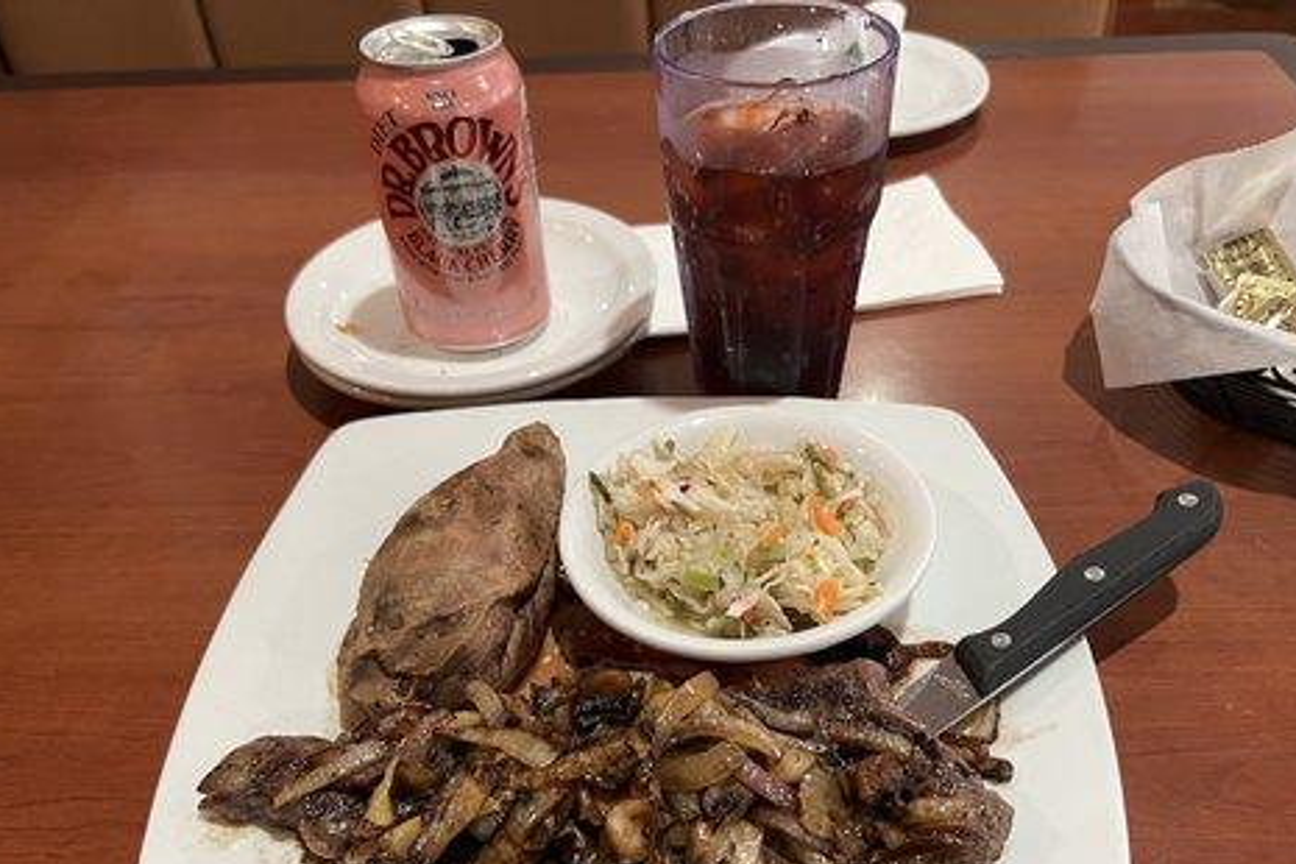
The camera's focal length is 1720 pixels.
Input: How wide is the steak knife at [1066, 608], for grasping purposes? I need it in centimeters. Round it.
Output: I'd say 2 centimeters.
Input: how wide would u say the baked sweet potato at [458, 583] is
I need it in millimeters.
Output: Maybe 60 millimeters.
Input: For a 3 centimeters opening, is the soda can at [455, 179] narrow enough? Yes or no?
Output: no
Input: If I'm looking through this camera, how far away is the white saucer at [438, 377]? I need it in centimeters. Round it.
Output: Its depth is about 69 centimeters.
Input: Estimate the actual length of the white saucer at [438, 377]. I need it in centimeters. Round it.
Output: About 15 centimeters.
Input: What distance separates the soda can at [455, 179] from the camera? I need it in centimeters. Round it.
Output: About 64 centimeters.
